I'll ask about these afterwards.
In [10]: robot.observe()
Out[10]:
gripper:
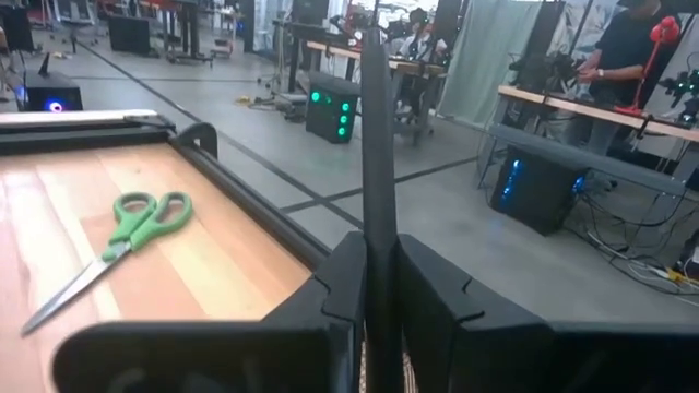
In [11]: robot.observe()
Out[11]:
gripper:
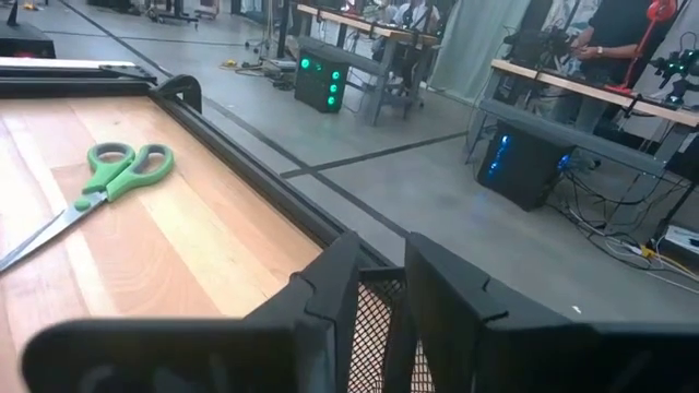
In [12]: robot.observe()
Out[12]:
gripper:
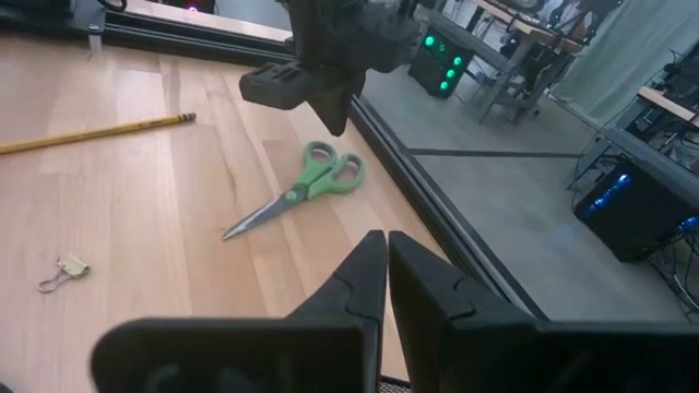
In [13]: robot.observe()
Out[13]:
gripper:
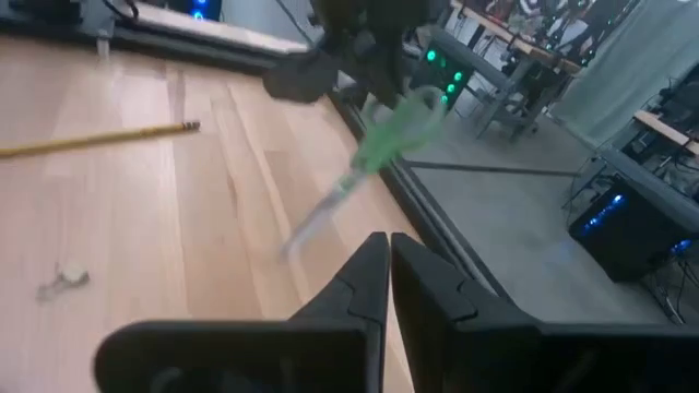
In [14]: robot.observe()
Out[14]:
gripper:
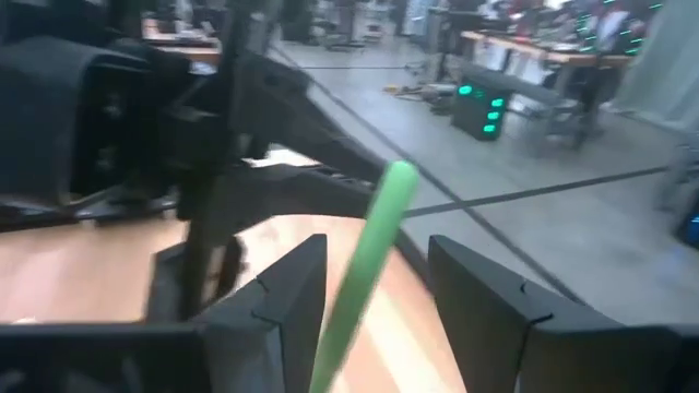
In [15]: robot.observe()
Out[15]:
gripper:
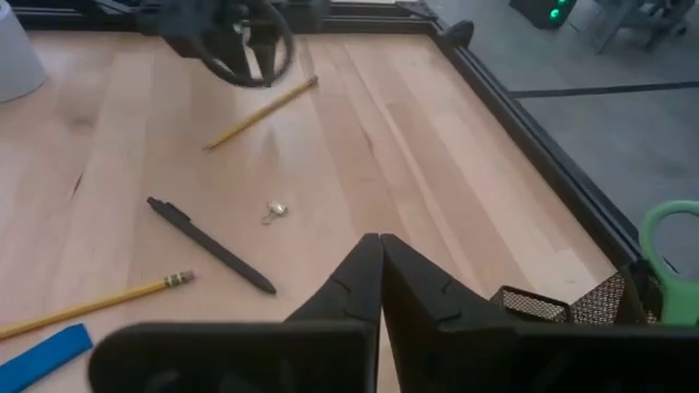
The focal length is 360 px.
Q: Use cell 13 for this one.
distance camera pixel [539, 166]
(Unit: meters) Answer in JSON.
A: {"answer_m": 3.11}
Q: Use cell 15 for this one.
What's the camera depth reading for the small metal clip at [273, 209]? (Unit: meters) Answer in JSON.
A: {"answer_m": 0.33}
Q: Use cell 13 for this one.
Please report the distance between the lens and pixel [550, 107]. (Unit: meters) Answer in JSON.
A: {"answer_m": 4.24}
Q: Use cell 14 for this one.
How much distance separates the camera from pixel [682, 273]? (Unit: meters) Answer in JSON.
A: {"answer_m": 1.81}
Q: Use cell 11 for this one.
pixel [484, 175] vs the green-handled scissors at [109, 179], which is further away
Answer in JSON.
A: {"answer": "pixel [484, 175]"}
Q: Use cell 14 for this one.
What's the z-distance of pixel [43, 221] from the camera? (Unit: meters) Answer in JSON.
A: {"answer_m": 0.50}
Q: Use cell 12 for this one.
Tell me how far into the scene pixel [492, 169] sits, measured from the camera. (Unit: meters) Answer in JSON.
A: {"answer_m": 2.47}
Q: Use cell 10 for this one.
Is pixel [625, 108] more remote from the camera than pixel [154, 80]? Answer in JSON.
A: {"answer": false}
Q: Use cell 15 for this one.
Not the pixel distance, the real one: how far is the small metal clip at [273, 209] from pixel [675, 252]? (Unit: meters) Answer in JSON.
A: {"answer_m": 1.88}
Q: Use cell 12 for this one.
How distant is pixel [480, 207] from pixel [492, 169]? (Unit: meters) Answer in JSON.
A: {"answer_m": 0.54}
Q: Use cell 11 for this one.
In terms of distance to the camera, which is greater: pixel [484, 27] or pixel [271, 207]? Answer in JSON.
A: {"answer": "pixel [484, 27]"}
